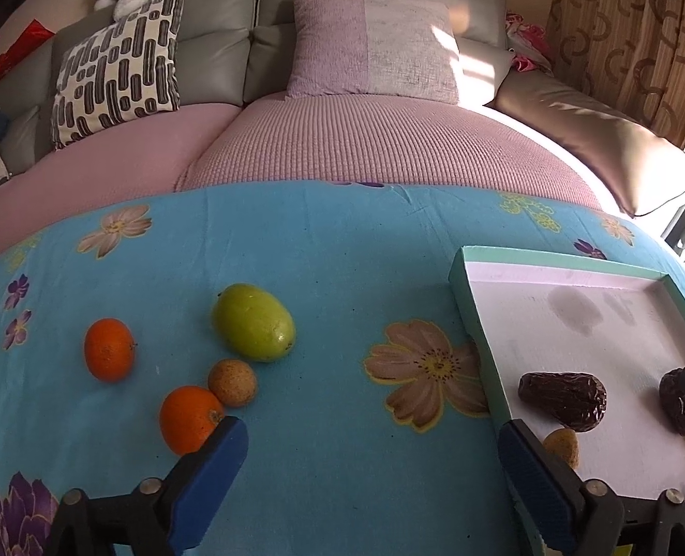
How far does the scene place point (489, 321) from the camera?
0.637ft

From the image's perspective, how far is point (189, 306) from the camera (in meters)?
0.198

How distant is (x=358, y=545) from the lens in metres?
0.103

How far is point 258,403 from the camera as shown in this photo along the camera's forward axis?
0.155 meters

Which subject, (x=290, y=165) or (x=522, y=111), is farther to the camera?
(x=522, y=111)

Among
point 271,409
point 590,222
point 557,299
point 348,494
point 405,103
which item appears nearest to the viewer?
point 348,494

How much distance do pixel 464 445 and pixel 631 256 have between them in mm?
359

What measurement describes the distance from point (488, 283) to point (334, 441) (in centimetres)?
15.6

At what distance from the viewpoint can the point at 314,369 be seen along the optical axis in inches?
6.74

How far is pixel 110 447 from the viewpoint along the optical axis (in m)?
0.126

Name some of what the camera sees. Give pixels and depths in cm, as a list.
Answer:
- small tan fruit (563, 445): 11.4 cm
- green fruit (254, 322): 15.9 cm
- bench (339, 507): 11.7 cm
- small brown fruit (232, 383): 14.5 cm
- tray (474, 321): 16.9 cm
- dark date (563, 401): 13.0 cm

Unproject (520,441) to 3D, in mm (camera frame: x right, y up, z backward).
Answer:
(53, -47, -75)

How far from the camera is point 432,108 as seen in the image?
1.773 feet

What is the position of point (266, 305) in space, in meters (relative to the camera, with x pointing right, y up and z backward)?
(-0.040, -0.014, -0.165)

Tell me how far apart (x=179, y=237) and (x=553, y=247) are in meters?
0.349

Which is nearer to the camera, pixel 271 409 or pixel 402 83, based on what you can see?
pixel 271 409

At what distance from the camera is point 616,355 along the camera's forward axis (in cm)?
17.5

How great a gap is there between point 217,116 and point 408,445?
2.525 ft
